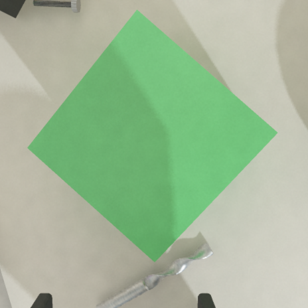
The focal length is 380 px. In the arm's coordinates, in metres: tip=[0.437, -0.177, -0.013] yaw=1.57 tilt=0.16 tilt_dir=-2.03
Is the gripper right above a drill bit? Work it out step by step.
Drill bit: at (150, 281)
Where the gripper would land: (138, 270)
Error right in the image ≈ 0.007 m
Error up in the image ≈ -0.004 m
Image right, in the arm's axes = (cos(yaw), sin(yaw)) = (cos(1.57), sin(1.57)) = (0.001, 1.000)
Image up, in the arm's axes = (-sin(yaw), cos(yaw)) = (-1.000, 0.001)
Move = error right × image right + error up × image up = 0.007 × (0.001, 1.000) + (-0.004) × (-1.000, 0.001) = (0.004, 0.007) m
Goal = tip + move = (0.437, -0.177) + (0.004, 0.007) = (0.441, -0.170) m
Length of the move = √(0.004² + 0.007²) = 0.008 m
Lined up (within 0.02 m)? 0.008 < 0.02, so yes
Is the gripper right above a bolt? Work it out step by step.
Bolt: at (60, 4)
Where the gripper would land: (138, 270)
Error right in the image ≈ -0.039 m
Error up in the image ≈ 0.137 m
Image right, in the arm's axes = (cos(yaw), sin(yaw)) = (cos(1.57), sin(1.57)) = (0.001, 1.000)
Image up, in the arm's axes = (-sin(yaw), cos(yaw)) = (-1.000, 0.001)
Move = error right × image right + error up × image up = -0.039 × (0.001, 1.000) + 0.137 × (-1.000, 0.001) = (-0.137, -0.039) m
Goal = tip + move = (0.437, -0.177) + (-0.137, -0.039) = (0.300, -0.216) m
Length of the move = √((-0.137)² + (-0.039)²) = 0.142 m
Lined up (within 0.02 m)? 0.142 ≥ 0.02, so no
